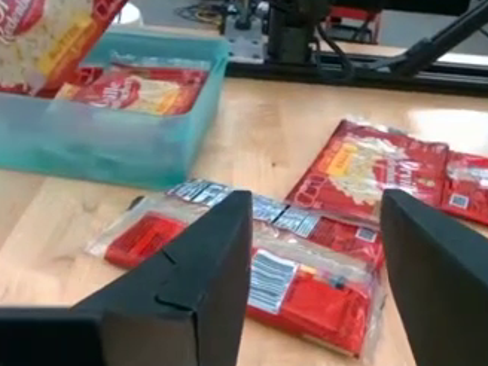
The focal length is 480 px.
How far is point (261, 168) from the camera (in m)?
0.407
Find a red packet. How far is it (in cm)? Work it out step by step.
Location: (374, 159)
Edges: (314, 161), (441, 193)
Apparent size = √((441 − 314)² + (193 − 161)²) = 131 px
True size ≈ 10.3 cm
Depth = focal length × true size ÷ apparent size = 480 × 10.3 ÷ 131 = 37.7 cm
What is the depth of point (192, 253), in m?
0.074
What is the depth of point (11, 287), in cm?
26.9
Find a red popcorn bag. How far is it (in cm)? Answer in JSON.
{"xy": [3, 34], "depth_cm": 34.4}
